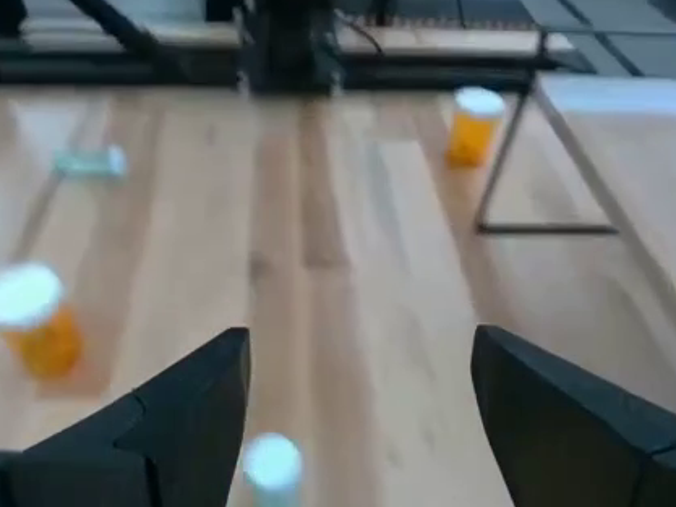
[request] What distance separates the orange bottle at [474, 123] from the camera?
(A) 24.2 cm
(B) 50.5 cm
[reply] (B) 50.5 cm
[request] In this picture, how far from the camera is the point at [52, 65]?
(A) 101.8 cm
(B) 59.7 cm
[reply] (B) 59.7 cm
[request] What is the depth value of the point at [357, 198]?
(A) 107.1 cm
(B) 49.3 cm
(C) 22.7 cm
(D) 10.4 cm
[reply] (B) 49.3 cm
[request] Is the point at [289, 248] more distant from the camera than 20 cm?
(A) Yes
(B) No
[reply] (A) Yes
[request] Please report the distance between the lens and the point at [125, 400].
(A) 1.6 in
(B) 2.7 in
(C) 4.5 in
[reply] (B) 2.7 in
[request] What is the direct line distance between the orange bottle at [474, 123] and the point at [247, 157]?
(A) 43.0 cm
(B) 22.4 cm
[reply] (B) 22.4 cm
